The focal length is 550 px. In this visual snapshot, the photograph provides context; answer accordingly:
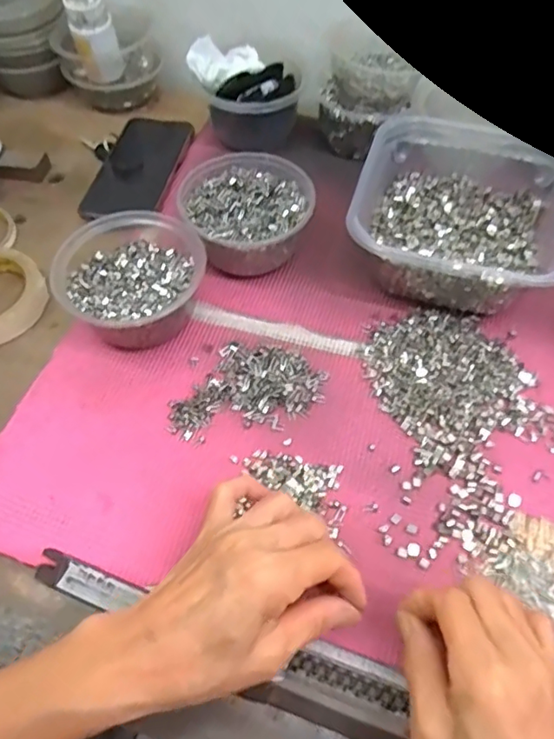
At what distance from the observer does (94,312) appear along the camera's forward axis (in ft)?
1.329

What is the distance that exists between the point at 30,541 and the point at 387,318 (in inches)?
12.46

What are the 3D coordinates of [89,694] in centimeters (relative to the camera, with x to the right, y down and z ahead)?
(-8.5, 14.7, 25.0)

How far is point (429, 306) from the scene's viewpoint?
18.44 inches

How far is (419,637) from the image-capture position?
0.293 metres

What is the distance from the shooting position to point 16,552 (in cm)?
36.3

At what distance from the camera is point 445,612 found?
0.277 meters

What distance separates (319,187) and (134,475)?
1.265 ft

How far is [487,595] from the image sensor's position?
28.5 centimetres

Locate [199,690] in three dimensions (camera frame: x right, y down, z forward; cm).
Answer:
(-3.6, 14.8, 25.5)

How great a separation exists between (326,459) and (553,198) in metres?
0.297

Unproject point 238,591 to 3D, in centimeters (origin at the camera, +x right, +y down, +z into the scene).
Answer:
(-1.8, 10.5, 26.1)

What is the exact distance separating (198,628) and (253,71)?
51.8 cm

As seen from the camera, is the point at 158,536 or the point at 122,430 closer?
the point at 158,536

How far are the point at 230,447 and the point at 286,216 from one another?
20.5cm

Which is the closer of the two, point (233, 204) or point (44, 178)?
point (233, 204)

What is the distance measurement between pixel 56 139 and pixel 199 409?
16.35 inches

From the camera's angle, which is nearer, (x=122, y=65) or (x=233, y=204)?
(x=233, y=204)

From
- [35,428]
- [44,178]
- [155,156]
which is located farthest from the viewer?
[155,156]

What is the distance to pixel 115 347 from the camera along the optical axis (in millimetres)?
449

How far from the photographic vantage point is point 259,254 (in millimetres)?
457

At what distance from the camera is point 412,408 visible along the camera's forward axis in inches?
16.28

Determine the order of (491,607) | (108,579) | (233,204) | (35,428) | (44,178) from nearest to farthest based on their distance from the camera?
1. (491,607)
2. (108,579)
3. (35,428)
4. (233,204)
5. (44,178)
